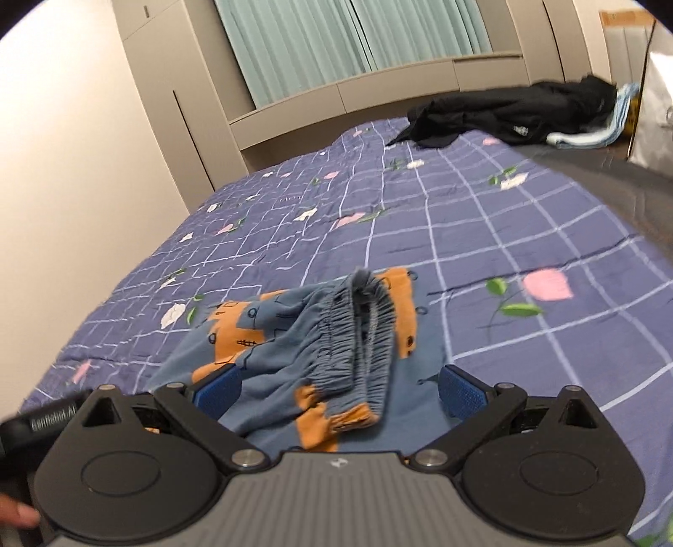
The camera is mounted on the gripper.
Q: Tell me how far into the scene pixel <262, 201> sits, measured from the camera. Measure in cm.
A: 74.6 centimeters
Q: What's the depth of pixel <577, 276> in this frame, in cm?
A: 20.1 centimeters
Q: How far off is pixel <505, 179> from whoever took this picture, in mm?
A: 386 millimeters
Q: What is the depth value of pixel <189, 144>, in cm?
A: 169.7 centimeters
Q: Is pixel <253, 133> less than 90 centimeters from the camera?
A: no
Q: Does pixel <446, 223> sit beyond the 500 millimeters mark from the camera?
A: no
